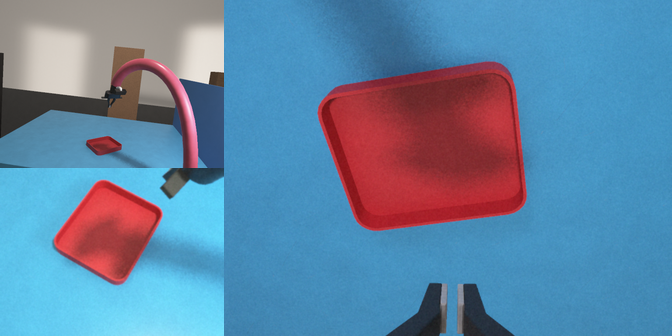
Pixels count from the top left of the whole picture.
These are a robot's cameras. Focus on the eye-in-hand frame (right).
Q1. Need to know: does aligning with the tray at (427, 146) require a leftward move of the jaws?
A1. yes

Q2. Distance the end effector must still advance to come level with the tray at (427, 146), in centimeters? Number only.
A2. 30.8

